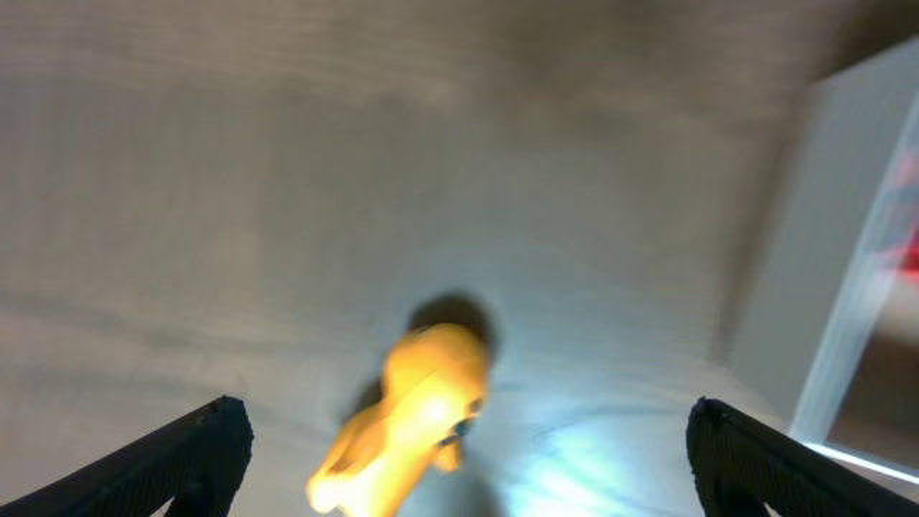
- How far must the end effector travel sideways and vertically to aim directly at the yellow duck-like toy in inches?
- left: 1.4 inches / down: 5.5 inches
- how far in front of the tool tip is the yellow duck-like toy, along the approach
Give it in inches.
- 5.0 inches
